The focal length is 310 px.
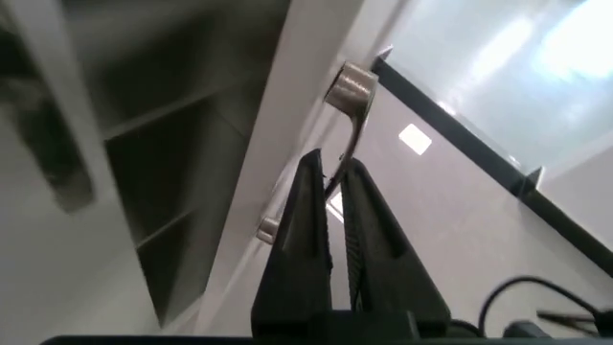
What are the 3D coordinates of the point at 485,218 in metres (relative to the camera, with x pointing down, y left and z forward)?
(0.142, -0.618, 1.063)

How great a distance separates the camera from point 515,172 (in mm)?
1236

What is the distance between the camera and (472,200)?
3.584ft

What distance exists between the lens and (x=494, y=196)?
1127 millimetres

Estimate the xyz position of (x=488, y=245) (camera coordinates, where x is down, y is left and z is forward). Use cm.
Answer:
(22.8, -61.3, 103.3)

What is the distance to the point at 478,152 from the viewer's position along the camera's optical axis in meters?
1.259

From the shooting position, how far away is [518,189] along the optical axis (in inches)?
46.87

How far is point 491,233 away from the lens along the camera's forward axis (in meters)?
1.045

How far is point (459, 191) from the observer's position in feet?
3.628

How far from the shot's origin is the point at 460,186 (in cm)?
111.7

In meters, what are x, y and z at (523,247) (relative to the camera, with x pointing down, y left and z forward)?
(0.240, -0.748, 1.058)

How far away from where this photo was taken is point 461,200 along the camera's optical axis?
3.559 feet
